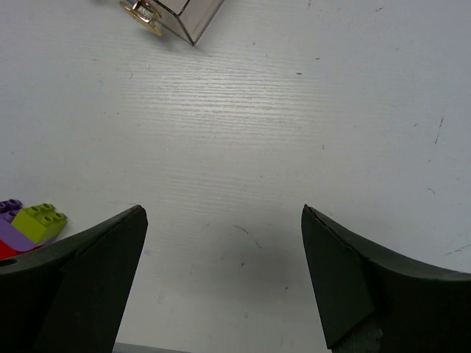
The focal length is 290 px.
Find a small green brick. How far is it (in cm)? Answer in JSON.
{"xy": [38, 222], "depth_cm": 27.4}
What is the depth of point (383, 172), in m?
0.28
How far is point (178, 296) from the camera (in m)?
0.30
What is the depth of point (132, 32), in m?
0.28
